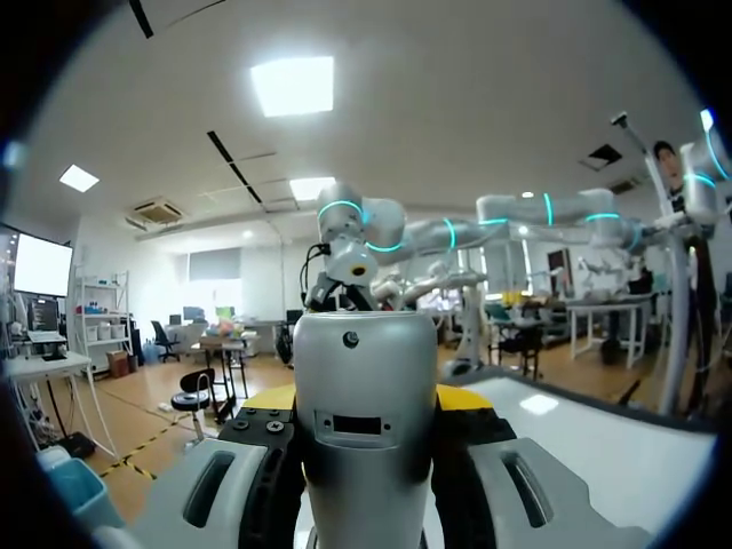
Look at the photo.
[request] Which is nearer to us in this shot, point <351, 483> or point <543, 275>?
[reply] Point <351, 483>
[request] Which is nearer to us in this shot, point <327, 153> or point <191, 225>?
[reply] Point <327, 153>
[request] Which is nearer to us in this shot, point <284, 421> or point <257, 148>?
[reply] Point <284, 421>
[request] what is distance of point <297, 190> to the camera
Measure in feet.
[reply] 10.0 ft
[request] How far do you reckon point <543, 275> is from point <327, 153>? Measure in feet.
[reply] 15.8 ft
[request] Give an estimate of the distance between point <191, 225> and point <297, 190>. Measure in feet.
[reply] 7.4 ft
[request] How much distance lies between point <351, 483> and point <257, 148>, point to point? Measure in feet.
[reply] 8.8 ft
